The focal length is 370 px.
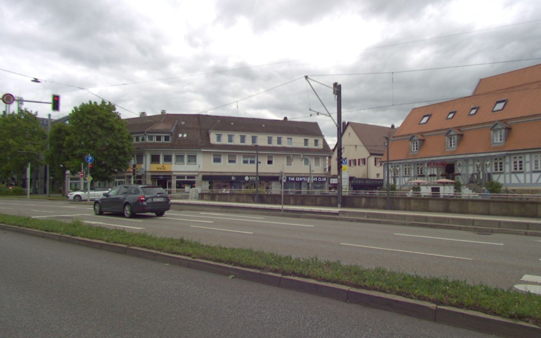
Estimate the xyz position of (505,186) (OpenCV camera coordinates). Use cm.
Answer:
(2048, 146, 3163)

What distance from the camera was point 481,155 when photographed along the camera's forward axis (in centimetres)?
3314

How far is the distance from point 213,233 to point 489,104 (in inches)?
1443

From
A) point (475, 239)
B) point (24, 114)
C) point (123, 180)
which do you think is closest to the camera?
point (475, 239)

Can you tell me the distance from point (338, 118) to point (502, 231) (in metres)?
12.0

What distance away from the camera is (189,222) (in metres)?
16.6

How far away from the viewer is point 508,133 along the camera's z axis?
3237 centimetres

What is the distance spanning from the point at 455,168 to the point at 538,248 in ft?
106

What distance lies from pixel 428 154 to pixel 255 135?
82.6 ft

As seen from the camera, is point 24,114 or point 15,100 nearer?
point 15,100

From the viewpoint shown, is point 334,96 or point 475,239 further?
point 334,96

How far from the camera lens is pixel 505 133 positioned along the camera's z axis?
105 feet

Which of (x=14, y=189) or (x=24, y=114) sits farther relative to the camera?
(x=14, y=189)

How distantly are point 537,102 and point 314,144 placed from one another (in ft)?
101

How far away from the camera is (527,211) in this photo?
54.9 ft

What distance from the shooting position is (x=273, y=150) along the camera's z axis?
5553cm

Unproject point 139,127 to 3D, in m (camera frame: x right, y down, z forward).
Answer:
(-20.26, -6.19, 58.37)

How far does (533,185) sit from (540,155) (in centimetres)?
240

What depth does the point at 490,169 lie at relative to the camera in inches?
1290

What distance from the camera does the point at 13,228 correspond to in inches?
464

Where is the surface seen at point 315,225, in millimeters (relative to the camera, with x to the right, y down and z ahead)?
(1855, 2279, 15376)

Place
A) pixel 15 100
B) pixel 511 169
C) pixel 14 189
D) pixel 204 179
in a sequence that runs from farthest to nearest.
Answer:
pixel 14 189, pixel 204 179, pixel 511 169, pixel 15 100

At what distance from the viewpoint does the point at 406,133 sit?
1749 inches
